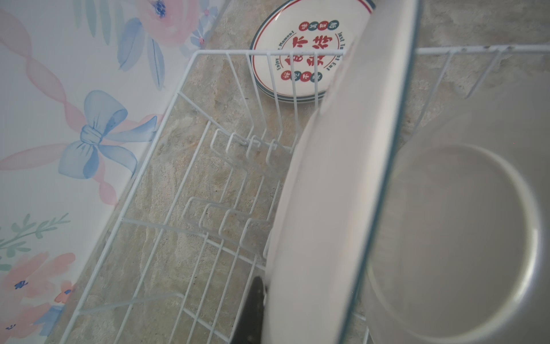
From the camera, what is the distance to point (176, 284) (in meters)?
0.28

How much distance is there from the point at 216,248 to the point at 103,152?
0.887ft

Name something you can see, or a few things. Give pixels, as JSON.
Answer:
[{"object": "tilted dark-rimmed plate", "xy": [342, 178]}]

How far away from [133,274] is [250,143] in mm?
270

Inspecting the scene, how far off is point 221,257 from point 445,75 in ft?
1.23

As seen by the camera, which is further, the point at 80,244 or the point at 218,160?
the point at 80,244

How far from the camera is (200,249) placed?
0.934ft

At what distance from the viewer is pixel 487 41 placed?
0.25 m

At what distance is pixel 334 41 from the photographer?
0.30m

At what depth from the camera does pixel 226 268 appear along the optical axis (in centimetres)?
26.4

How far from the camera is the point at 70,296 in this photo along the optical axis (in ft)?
1.15

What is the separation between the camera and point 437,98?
0.24m

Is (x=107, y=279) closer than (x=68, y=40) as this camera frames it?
No

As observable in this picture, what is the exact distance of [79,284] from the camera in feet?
1.13

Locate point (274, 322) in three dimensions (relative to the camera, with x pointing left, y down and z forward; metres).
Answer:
(-0.001, 0.047, 0.066)

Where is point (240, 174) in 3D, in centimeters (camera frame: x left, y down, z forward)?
(4.8, -0.3, 30.1)

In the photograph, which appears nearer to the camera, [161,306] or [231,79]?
[161,306]

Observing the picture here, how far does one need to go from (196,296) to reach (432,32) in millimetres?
476
